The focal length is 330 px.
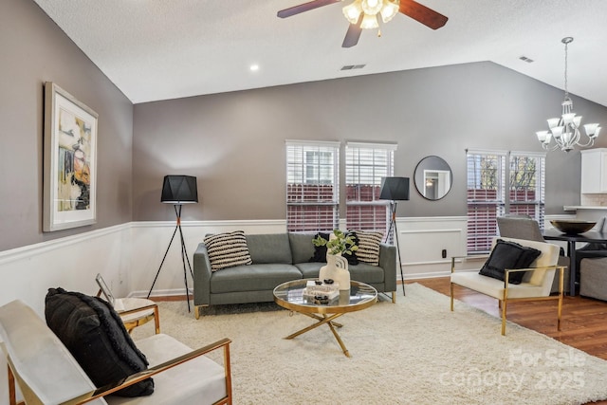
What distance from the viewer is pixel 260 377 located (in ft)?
7.70

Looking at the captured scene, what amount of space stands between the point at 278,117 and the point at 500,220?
354 centimetres

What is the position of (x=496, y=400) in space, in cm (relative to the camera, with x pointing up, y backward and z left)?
(-124, -209, -121)

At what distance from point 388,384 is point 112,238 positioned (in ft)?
10.2

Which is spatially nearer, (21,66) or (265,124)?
(21,66)

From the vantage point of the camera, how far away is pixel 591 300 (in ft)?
13.9

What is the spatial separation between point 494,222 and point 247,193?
4.23 m

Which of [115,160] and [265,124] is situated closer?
[115,160]

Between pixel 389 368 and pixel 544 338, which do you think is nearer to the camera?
pixel 389 368

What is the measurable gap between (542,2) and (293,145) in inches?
125

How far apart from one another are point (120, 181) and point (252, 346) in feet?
8.28

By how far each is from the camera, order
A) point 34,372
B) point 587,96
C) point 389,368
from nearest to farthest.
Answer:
point 34,372 → point 389,368 → point 587,96

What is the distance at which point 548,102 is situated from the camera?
6.00 metres

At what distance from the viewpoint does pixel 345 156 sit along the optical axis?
5.05m

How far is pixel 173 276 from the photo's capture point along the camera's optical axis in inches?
176

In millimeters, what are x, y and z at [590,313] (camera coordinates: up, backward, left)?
(-1245, -3738, -3218)

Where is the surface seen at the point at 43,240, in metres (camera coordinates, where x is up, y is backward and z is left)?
(-0.26, -2.26, 1.76)

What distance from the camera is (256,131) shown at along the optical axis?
15.4ft

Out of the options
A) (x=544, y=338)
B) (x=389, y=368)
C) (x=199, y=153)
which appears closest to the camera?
(x=389, y=368)

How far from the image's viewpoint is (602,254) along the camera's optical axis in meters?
4.49

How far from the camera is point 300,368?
2459 millimetres

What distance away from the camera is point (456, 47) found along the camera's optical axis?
4.37m

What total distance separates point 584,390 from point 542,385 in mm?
237
